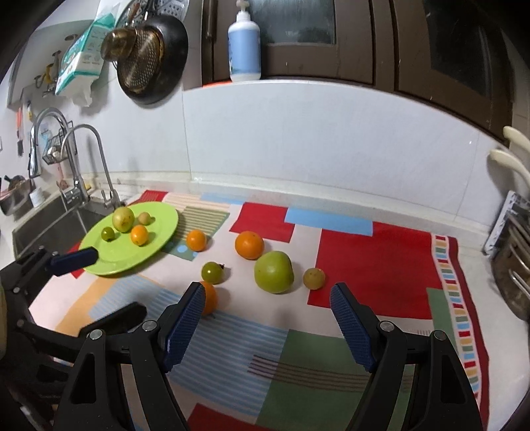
If the orange near (249, 243) were picked up and set down at the green plate near (120, 255), which way would it have moved across the image: left or right? left
Does the large yellow-green fruit near (124, 216) have to move left or right to be centred horizontally in the picture? right
Moving the green plate near (120, 255) toward the large green fruit near (273, 268): is that a move to the left or to the right in this view? right
Quick check: is the large green fruit near (273, 268) narrow enough for fingers that open to 3 inches? Yep.
Does the orange near (249, 243) measure more than 0.8 inches in width? Yep.
